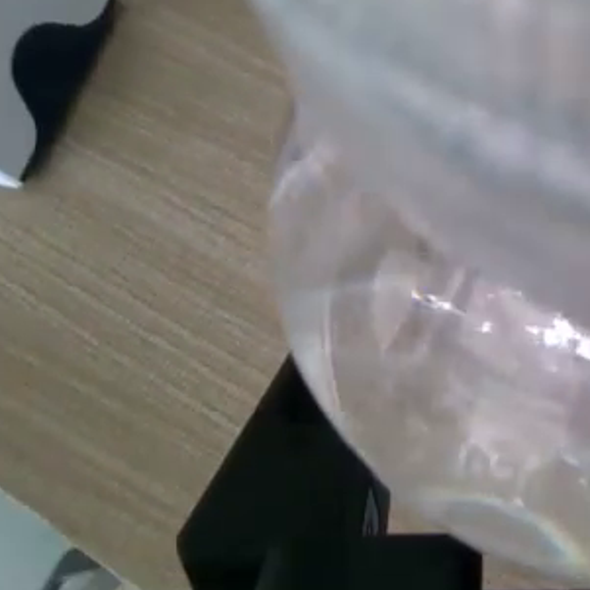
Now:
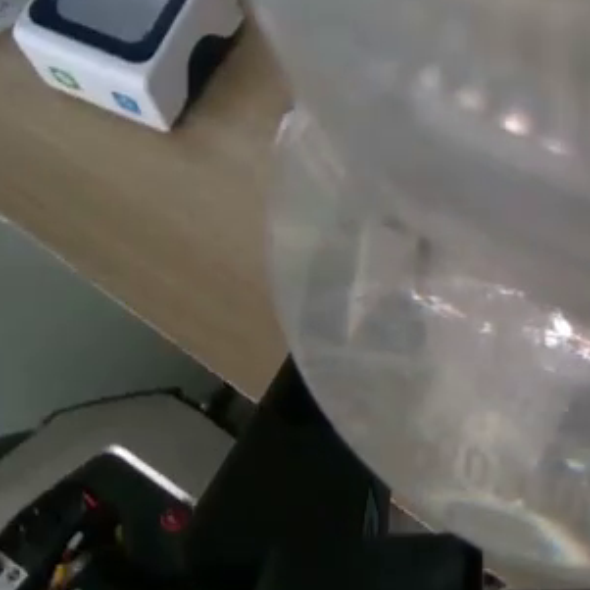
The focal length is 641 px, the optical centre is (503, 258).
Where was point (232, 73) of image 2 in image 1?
[110, 78]
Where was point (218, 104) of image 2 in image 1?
[95, 126]
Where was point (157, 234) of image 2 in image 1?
[12, 348]
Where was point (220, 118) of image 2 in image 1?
[98, 146]
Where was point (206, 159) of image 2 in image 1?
[77, 216]
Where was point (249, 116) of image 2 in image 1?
[135, 136]
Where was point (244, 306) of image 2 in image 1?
[141, 446]
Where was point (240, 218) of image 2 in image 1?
[128, 299]
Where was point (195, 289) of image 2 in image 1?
[68, 429]
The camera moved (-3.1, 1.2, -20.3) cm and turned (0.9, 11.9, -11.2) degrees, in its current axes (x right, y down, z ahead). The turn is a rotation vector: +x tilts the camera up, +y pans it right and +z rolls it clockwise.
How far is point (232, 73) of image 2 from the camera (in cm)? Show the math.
Same point in image 1: (110, 78)
Lens distortion: small
With the camera's turn undone = (110, 78) rotated by (-0.9, -11.9, 11.2) degrees = (-47, -38)
Disparity in x = -47 - 232 = -279 px
Pixels from centre = -47 - 503 = -550 px
Depth = (focal length * move right - pixels from centre * move ahead) / disparity = (641 * (-3.1) - (-550) * (-20.3)) / (-279) = (-1987.1 - 11165) / (-279) = -13152.1 / (-279) = 47.1 cm
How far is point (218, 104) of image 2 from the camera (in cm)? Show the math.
Same point in image 1: (95, 126)
Lens distortion: small
With the camera's turn undone = (95, 126) rotated by (-0.9, -11.9, 11.2) degrees = (-79, 11)
Disparity in x = -79 - 218 = -297 px
Pixels from centre = -79 - 503 = -582 px
Depth = (focal length * move right - pixels from centre * move ahead) / disparity = (641 * (-3.1) - (-582) * (-20.3)) / (-297) = (-1987.1 - 11814.6) / (-297) = -13801.7 / (-297) = 46.5 cm
